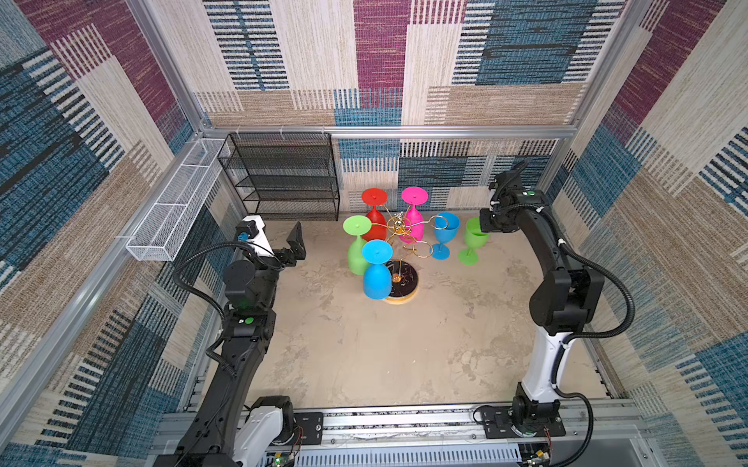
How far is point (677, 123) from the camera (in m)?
0.642
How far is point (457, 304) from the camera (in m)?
0.977
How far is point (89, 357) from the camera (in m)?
0.580
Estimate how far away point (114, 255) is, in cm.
61.3
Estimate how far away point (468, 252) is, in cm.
106.3
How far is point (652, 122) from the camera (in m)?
0.699
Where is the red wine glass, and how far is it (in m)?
(374, 197), 0.849 m
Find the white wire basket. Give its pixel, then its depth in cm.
(156, 241), 70.2 cm
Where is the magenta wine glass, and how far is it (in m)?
(413, 196), 0.851 m
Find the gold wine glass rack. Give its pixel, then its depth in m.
(404, 274), 1.030 m
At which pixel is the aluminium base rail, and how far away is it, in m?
(397, 435), 0.742 m
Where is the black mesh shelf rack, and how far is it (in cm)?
(285, 176), 111.8 cm
